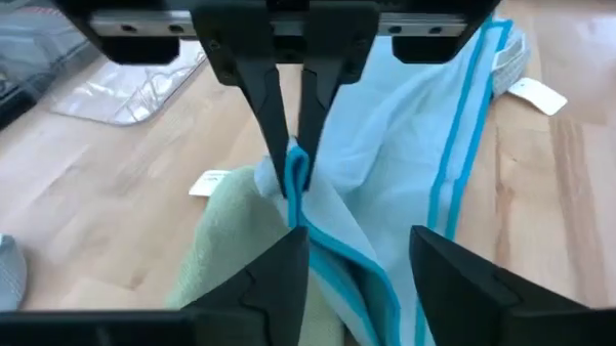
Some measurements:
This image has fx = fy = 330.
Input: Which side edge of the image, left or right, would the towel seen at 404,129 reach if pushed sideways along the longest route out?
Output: left
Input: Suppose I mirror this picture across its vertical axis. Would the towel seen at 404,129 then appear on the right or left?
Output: left
